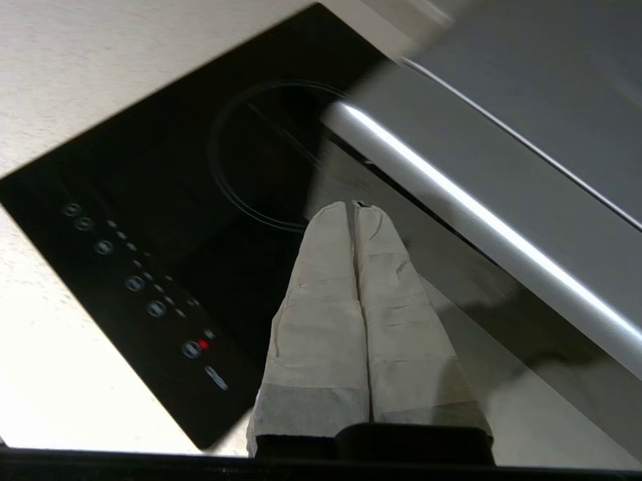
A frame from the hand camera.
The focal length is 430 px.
Is the distance from the camera to pixel (12, 352) smaller than the distance from the camera to pixel (307, 133)? Answer yes or no.
Yes.

Is the distance from the camera to pixel (40, 110) smaller than the distance from the camera to pixel (249, 301)? Answer yes or no.
No.

Is the distance from the camera to pixel (120, 65) smaller than the distance from the camera to pixel (106, 443)? Answer yes or no.
No.

Depth of pixel (162, 361) from the viewer?
It's 33.7 cm away.

